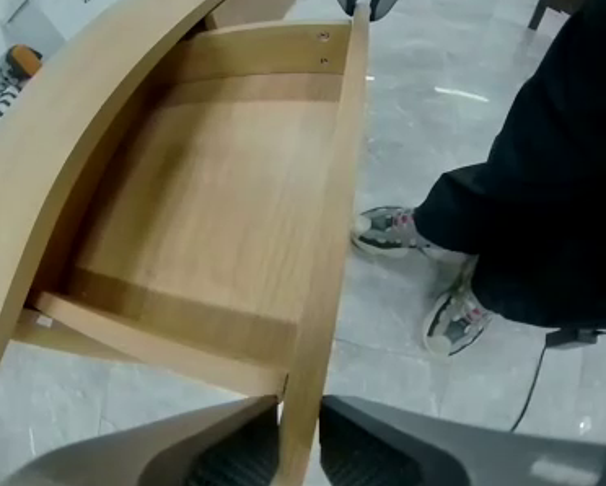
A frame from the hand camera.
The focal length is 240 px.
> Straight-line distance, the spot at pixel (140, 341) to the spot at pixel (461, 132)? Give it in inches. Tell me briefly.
~34.8 inches
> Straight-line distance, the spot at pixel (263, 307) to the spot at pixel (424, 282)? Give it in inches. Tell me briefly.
~18.0 inches
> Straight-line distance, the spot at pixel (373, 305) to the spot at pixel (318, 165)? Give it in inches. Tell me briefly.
~15.0 inches
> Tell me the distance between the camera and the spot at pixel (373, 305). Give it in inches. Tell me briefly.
19.6 inches or so.
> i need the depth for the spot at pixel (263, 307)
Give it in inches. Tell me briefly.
I'd estimate 6.2 inches.
